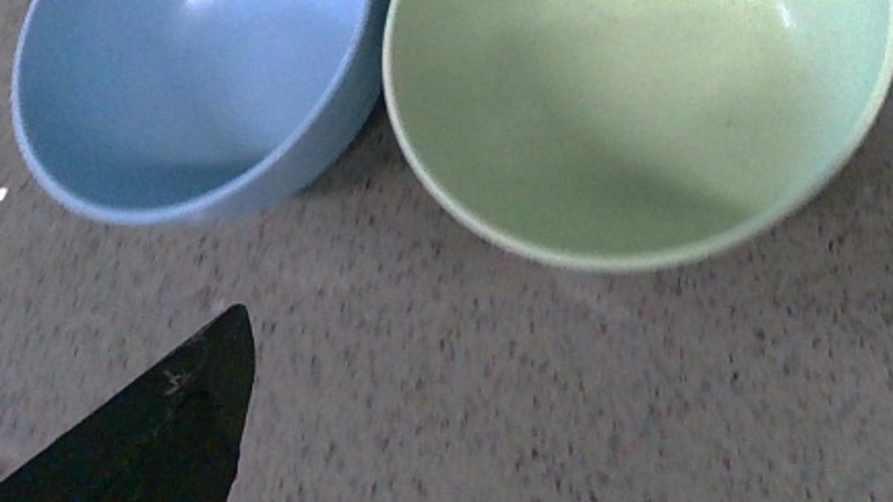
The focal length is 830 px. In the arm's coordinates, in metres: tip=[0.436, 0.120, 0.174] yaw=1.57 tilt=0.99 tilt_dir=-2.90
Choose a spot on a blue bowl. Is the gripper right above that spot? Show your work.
Blue bowl: at (199, 56)
Where the gripper would land: (706, 433)
Error right in the picture ≈ -0.175 m
Error up in the picture ≈ 0.136 m
Picture right, in the arm's axes = (cos(yaw), sin(yaw)) = (cos(1.57), sin(1.57)) = (0.001, 1.000)
Picture up, in the arm's axes = (-sin(yaw), cos(yaw)) = (-1.000, 0.001)
Move = error right × picture right + error up × picture up = -0.175 × (0.001, 1.000) + 0.136 × (-1.000, 0.001) = (-0.136, -0.175) m
Target = tip + move = (0.436, 0.120) + (-0.136, -0.175) = (0.300, -0.055) m
Length of the move = √((-0.136)² + (-0.175)²) = 0.222 m
Lined up (within 0.02 m)? 0.222 ≥ 0.02, so no
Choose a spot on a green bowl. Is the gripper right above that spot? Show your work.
Green bowl: at (643, 25)
Where the gripper would land: (706, 433)
Error right in the picture ≈ -0.009 m
Error up in the picture ≈ 0.126 m
Picture right, in the arm's axes = (cos(yaw), sin(yaw)) = (cos(1.57), sin(1.57)) = (0.001, 1.000)
Picture up, in the arm's axes = (-sin(yaw), cos(yaw)) = (-1.000, 0.001)
Move = error right × picture right + error up × picture up = -0.009 × (0.001, 1.000) + 0.126 × (-1.000, 0.001) = (-0.126, -0.009) m
Target = tip + move = (0.436, 0.120) + (-0.126, -0.009) = (0.310, 0.111) m
Length of the move = √((-0.126)² + (-0.009)²) = 0.126 m
Lined up (within 0.02 m)? 0.126 ≥ 0.02, so no
